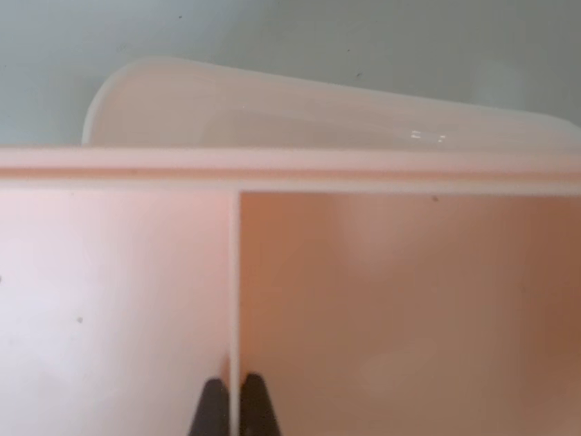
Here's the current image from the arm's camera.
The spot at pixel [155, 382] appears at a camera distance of 4.4 in.
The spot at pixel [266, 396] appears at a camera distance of 3.7 in.
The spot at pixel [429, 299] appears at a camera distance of 4.6 in.
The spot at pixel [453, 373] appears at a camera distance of 4.8 in.
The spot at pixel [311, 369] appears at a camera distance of 4.6 in.
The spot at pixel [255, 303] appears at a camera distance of 4.4 in.
